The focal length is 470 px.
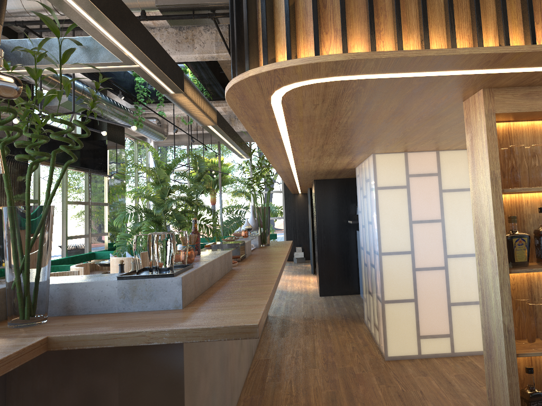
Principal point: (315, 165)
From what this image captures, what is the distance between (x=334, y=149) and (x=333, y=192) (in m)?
4.05

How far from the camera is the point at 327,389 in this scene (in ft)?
12.8

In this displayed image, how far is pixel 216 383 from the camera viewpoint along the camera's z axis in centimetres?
295

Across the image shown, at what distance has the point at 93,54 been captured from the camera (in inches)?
97.2

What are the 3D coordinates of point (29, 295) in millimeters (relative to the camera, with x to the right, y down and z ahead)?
(-1223, 559, 2012)

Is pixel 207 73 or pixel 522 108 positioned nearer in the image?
pixel 522 108

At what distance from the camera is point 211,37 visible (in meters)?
7.31

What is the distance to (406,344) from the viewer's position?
4.57 m

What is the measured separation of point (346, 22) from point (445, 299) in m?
3.56

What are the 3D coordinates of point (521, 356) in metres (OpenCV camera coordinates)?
(0.95, 0.88, 2.17)

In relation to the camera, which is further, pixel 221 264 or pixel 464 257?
pixel 464 257

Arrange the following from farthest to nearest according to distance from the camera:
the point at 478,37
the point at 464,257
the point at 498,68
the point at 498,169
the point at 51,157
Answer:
the point at 464,257, the point at 498,169, the point at 51,157, the point at 498,68, the point at 478,37

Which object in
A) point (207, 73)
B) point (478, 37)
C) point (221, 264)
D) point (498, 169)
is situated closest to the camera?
point (478, 37)

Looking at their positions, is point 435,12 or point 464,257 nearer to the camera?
point 435,12

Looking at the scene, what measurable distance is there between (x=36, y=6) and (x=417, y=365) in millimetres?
4946

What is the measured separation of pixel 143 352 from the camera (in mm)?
2219

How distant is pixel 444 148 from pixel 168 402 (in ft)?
11.1

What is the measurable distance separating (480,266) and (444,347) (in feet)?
8.39

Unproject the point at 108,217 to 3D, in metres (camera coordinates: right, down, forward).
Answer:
(-4.52, 1.12, 10.24)

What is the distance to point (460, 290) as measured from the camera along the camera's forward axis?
463 centimetres

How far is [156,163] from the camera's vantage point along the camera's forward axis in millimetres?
11175

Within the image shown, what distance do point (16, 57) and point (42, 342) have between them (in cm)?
150

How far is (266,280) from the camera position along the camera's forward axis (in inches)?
119
